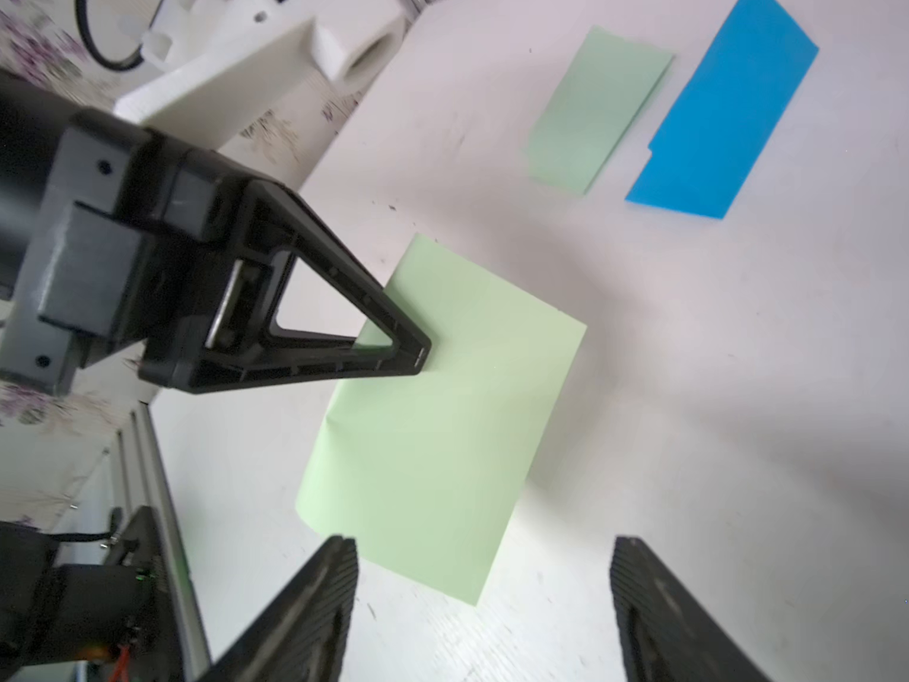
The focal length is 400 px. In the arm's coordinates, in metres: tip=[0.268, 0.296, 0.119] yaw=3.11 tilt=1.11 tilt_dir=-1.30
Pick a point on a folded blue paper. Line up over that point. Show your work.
Folded blue paper: pixel (721, 100)
Where the gripper would land: (611, 579)
Offset right in the picture ≈ 0.106 m
Offset up in the picture ≈ 0.212 m
Picture right, in the arm's axes = (cos(yaw), sin(yaw)) = (cos(3.11), sin(3.11)) = (-1.000, 0.032)
Picture up, in the arm's axes = (-sin(yaw), cos(yaw)) = (-0.032, -1.000)
Move = offset right × picture right + offset up × picture up = 0.106 × (-1.000, 0.032) + 0.212 × (-0.032, -1.000) = (-0.113, -0.209) m
Target = tip + move = (0.268, 0.296) + (-0.113, -0.209) = (0.155, 0.087) m
Distance to move = √((-0.113)² + (-0.209)²) = 0.238 m
Lined up before moving (within 0.02 m)? 0.238 ≥ 0.02, so no
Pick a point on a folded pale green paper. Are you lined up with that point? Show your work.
Folded pale green paper: pixel (598, 109)
Where the gripper would land: (611, 579)
Offset right in the picture ≈ 0.044 m (measured in the arm's xy plane; from this camera angle, the point appears left of the landing spot)
Offset up in the picture ≈ 0.281 m
Picture right, in the arm's axes = (cos(yaw), sin(yaw)) = (cos(3.11), sin(3.11)) = (-1.000, 0.032)
Picture up, in the arm's axes = (-sin(yaw), cos(yaw)) = (-0.032, -1.000)
Move = offset right × picture right + offset up × picture up = 0.044 × (-1.000, 0.032) + 0.281 × (-0.032, -1.000) = (-0.053, -0.280) m
Target = tip + move = (0.268, 0.296) + (-0.053, -0.280) = (0.215, 0.016) m
Distance to move = √((-0.053)² + (-0.280)²) = 0.285 m
Lined up (within 0.02 m)? 0.285 ≥ 0.02, so no
